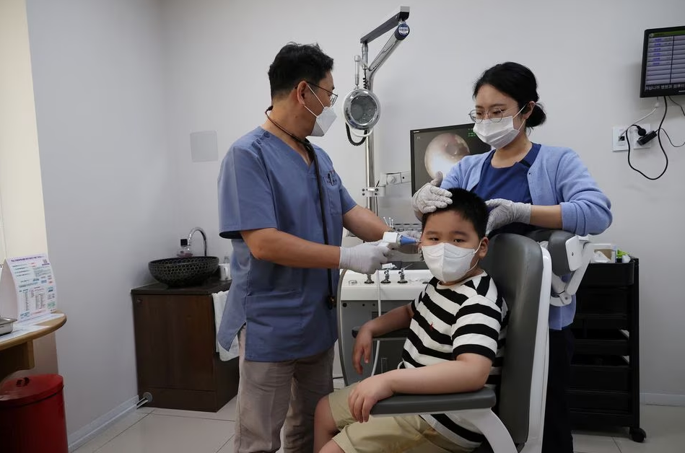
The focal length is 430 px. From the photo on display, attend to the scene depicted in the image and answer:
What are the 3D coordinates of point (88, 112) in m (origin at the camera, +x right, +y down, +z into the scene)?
(-1.32, -0.59, 2.23)

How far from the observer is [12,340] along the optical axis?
1.45 metres

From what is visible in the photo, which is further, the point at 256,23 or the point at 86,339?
the point at 256,23

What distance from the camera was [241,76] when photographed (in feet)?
9.00

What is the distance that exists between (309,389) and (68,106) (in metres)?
1.83

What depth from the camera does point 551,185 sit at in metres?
1.17

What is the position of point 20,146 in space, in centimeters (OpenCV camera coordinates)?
(-147, -37, 197)

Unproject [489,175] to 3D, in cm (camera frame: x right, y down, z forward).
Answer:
(43, -15, 127)

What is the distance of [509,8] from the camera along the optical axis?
7.69ft

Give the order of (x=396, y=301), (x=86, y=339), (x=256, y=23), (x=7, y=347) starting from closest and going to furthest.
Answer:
(x=7, y=347) → (x=396, y=301) → (x=86, y=339) → (x=256, y=23)

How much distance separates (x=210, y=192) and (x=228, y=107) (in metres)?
0.57

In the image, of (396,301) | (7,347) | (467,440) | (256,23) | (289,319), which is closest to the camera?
(467,440)

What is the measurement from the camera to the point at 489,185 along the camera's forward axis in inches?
49.4

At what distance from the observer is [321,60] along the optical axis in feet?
4.14

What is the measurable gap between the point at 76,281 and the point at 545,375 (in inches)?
84.0

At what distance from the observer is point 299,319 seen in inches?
48.1

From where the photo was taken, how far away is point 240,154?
45.4 inches

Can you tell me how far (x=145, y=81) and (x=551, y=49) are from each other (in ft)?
7.78

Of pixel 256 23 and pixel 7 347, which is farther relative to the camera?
pixel 256 23

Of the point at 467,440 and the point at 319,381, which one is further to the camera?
the point at 319,381

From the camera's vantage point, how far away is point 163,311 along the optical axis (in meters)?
2.43

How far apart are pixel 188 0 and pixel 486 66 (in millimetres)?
1927

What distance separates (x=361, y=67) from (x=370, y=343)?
65.7 inches
